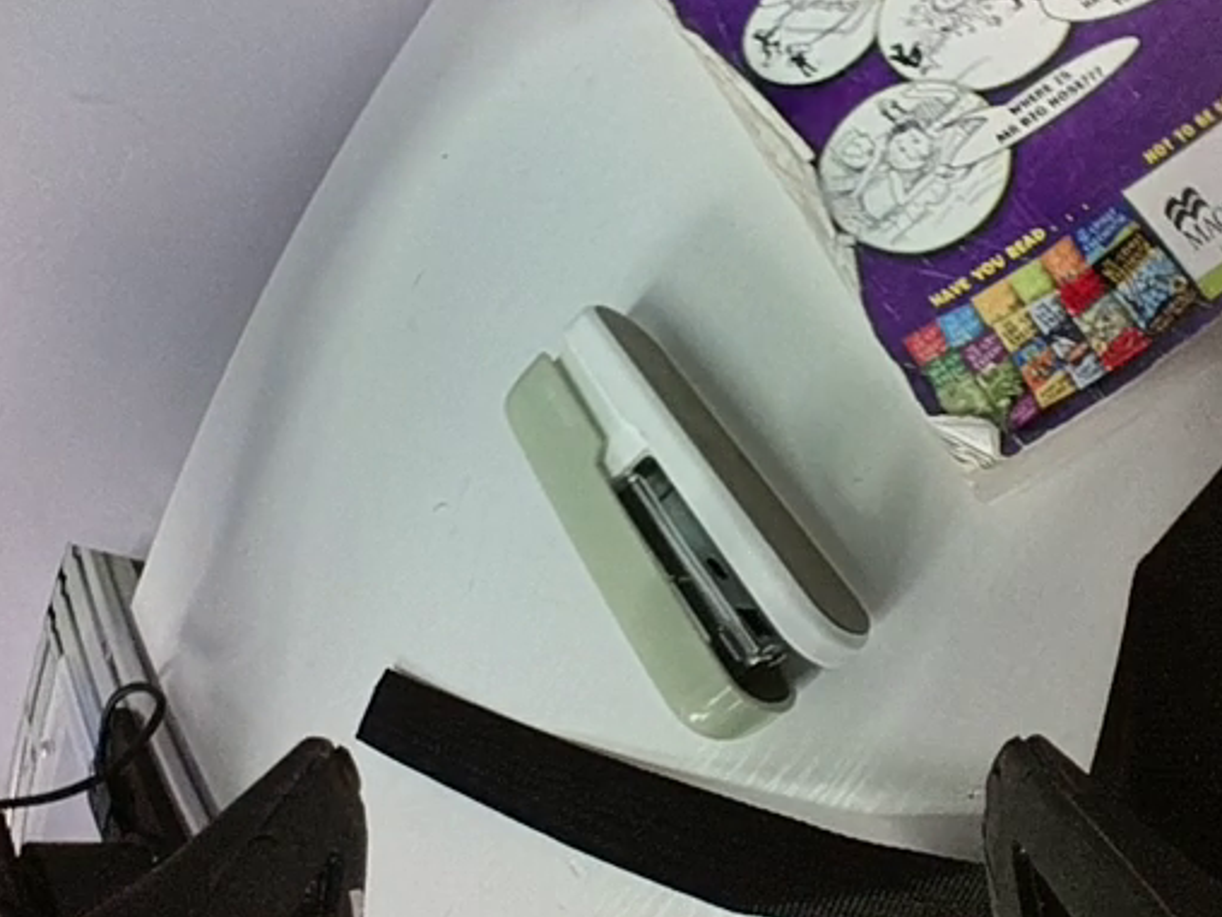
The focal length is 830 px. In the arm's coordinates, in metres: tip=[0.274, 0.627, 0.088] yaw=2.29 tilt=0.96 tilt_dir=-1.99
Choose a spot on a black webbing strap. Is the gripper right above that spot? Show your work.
Black webbing strap: pixel (662, 817)
Where the gripper would land: (902, 737)
Offset right in the image ≈ -0.060 m
Offset up in the image ≈ -0.020 m
Image right, in the arm's axes = (cos(yaw), sin(yaw)) = (cos(2.29), sin(2.29)) = (-0.659, 0.752)
Image up, in the arm's axes = (-sin(yaw), cos(yaw)) = (-0.752, -0.659)
Move = offset right × image right + offset up × image up = -0.060 × (-0.659, 0.752) + (-0.020) × (-0.752, -0.659) = (0.055, -0.032) m
Goal = tip + move = (0.274, 0.627) + (0.055, -0.032) = (0.329, 0.595) m
Length of the move = √(0.055² + (-0.032)²) = 0.064 m
Lined up (within 0.02 m)? 0.064 ≥ 0.02, so no
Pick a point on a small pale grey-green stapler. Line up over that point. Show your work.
Small pale grey-green stapler: pixel (686, 552)
Where the gripper would land: (902, 737)
Offset right in the image ≈ -0.036 m
Offset up in the image ≈ 0.041 m
Image right, in the arm's axes = (cos(yaw), sin(yaw)) = (cos(2.29), sin(2.29)) = (-0.659, 0.752)
Image up, in the arm's axes = (-sin(yaw), cos(yaw)) = (-0.752, -0.659)
Move = offset right × image right + offset up × image up = -0.036 × (-0.659, 0.752) + 0.041 × (-0.752, -0.659) = (-0.007, -0.054) m
Goal = tip + move = (0.274, 0.627) + (-0.007, -0.054) = (0.267, 0.573) m
Length of the move = √((-0.007)² + (-0.054)²) = 0.054 m
Already lined up (within 0.02 m)? 0.054 ≥ 0.02, so no
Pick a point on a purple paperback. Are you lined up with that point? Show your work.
Purple paperback: pixel (1035, 131)
Where the gripper would land: (902, 737)
Offset right in the image ≈ 0.048 m
Offset up in the image ≈ 0.117 m
Image right, in the arm's axes = (cos(yaw), sin(yaw)) = (cos(2.29), sin(2.29)) = (-0.659, 0.752)
Image up, in the arm's axes = (-sin(yaw), cos(yaw)) = (-0.752, -0.659)
Move = offset right × image right + offset up × image up = 0.048 × (-0.659, 0.752) + 0.117 × (-0.752, -0.659) = (-0.120, -0.041) m
Goal = tip + move = (0.274, 0.627) + (-0.120, -0.041) = (0.154, 0.586) m
Length of the move = √((-0.120)² + (-0.041)²) = 0.127 m
Lined up (within 0.02 m)? 0.127 ≥ 0.02, so no
